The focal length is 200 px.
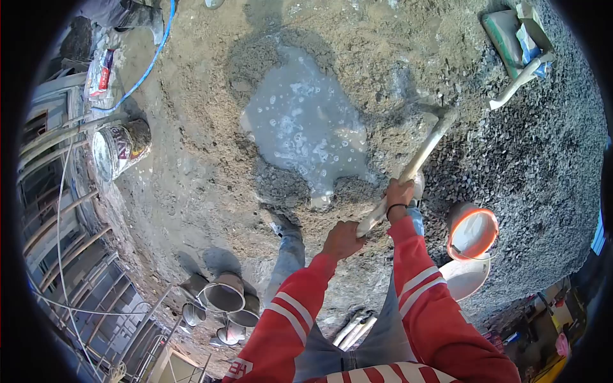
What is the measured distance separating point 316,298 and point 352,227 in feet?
0.669

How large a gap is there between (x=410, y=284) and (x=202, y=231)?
1.245 metres

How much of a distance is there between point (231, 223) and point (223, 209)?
10.6 centimetres

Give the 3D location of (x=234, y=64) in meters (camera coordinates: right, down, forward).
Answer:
(-0.323, -0.506, 0.592)

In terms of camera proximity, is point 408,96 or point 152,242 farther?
point 152,242

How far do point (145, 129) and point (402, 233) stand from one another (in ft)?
4.684

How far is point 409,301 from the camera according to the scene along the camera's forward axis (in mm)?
315

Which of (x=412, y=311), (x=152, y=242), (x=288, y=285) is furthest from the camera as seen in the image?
(x=152, y=242)

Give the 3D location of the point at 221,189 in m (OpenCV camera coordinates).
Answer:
(-0.524, -0.023, 0.985)

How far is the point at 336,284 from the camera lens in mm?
1231

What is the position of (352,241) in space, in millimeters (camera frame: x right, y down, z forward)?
(87, 120, 472)

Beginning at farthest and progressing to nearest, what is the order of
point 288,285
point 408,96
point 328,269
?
point 408,96 → point 328,269 → point 288,285

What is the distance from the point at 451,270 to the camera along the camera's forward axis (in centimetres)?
102.5

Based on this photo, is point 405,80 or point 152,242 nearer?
point 405,80

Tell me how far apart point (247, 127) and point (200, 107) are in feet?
1.131

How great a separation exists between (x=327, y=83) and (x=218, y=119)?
1.539 feet

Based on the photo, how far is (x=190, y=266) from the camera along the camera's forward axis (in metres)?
1.316

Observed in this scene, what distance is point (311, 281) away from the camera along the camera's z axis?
37.6cm

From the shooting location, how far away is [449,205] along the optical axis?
0.855 meters

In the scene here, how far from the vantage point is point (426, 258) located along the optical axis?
36.3cm

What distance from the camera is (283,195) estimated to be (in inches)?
31.88

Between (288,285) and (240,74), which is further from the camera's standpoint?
(240,74)

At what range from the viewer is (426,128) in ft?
2.140
